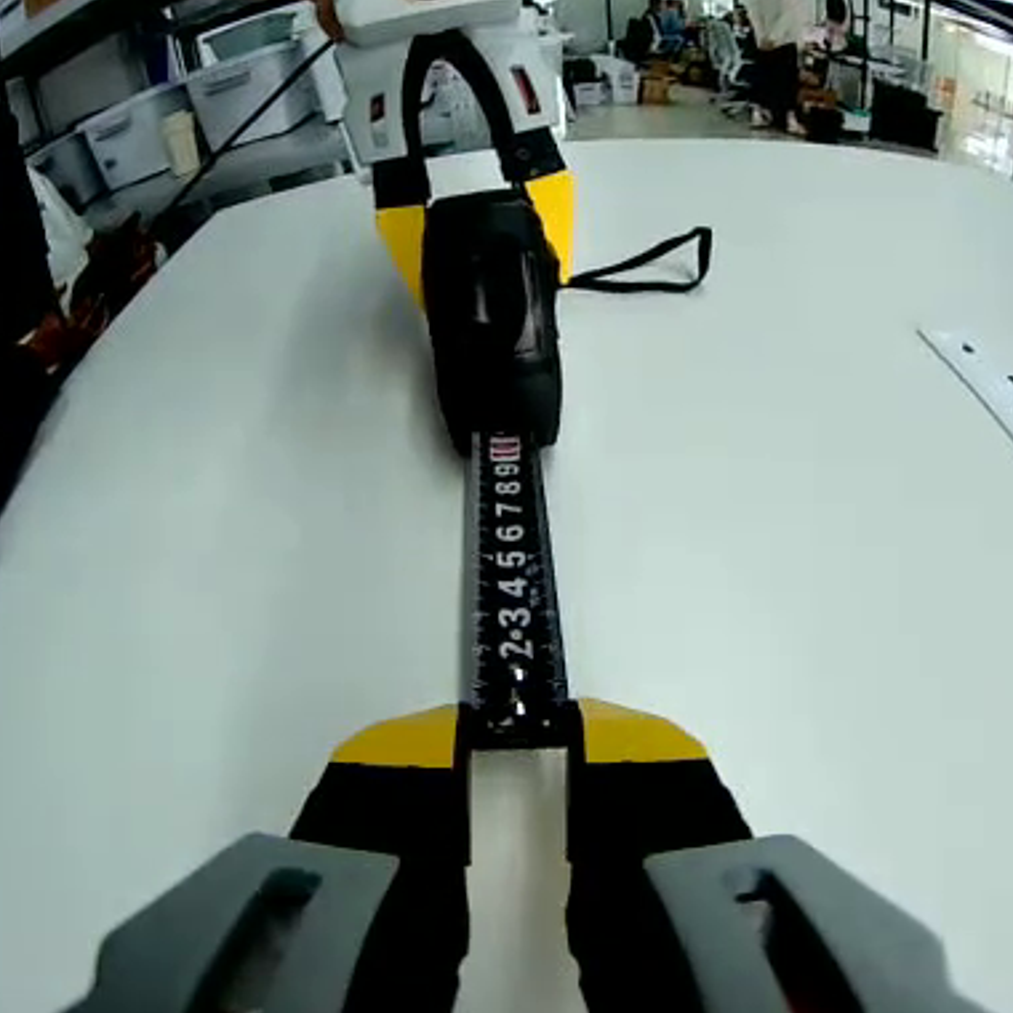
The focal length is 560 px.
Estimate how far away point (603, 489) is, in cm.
20.1
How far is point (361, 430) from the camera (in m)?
0.24
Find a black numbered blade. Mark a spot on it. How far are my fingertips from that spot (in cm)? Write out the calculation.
Where the fingertips would meet: pixel (540, 697), depth ≈ 12.5 cm
Black numbered blade: pixel (518, 667), depth ≈ 13.0 cm
Ahead = object depth - fingertip depth = 13.0 - 12.5 = 0.5 cm
Right of the fingertips ≈ -0.5 cm
Down from the fingertips ≈ -0.6 cm
Total distance = √(ahead² + right² + down²) = √(0.5² + (-0.5)² + (-0.6)²) = 0.9 cm
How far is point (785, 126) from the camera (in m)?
3.47
